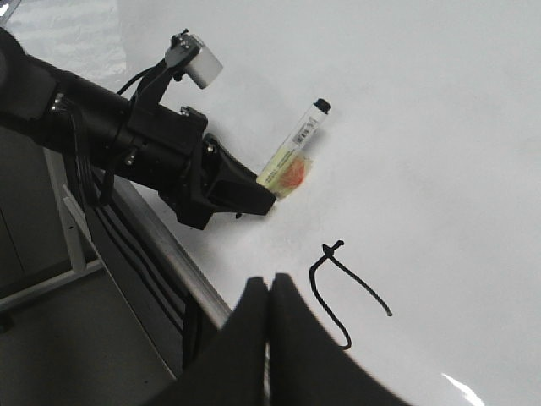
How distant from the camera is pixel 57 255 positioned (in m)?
1.212

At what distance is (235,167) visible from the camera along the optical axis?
33.3 cm

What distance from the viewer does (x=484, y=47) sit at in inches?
12.89

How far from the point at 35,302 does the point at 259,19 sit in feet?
3.947

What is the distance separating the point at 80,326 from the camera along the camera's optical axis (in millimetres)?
1227

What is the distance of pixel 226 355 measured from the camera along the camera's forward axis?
0.075 m

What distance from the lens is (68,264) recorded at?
4.123 feet

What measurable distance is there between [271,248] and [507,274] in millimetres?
182

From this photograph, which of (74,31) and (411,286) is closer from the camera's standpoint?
(411,286)

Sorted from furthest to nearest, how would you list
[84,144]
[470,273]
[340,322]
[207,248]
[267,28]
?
[267,28]
[207,248]
[340,322]
[470,273]
[84,144]

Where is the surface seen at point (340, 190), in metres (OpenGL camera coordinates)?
(0.057, 0.003, -0.353)

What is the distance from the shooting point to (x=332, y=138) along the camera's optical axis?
0.368 meters

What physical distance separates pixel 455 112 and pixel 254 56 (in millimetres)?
211

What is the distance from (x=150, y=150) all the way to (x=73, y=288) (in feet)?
3.855

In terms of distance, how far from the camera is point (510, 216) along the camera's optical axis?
29.0 cm

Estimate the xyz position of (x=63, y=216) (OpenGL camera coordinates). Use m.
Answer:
(-0.553, -0.060, -1.098)

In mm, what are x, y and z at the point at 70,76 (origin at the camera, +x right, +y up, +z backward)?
(-133, 77, -273)

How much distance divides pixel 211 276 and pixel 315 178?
134mm

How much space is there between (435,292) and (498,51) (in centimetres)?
19.1

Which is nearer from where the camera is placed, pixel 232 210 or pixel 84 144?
pixel 84 144

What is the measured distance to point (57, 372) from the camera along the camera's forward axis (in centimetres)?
115.1

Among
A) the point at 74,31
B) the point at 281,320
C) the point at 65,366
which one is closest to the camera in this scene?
the point at 281,320

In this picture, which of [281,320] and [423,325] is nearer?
[281,320]
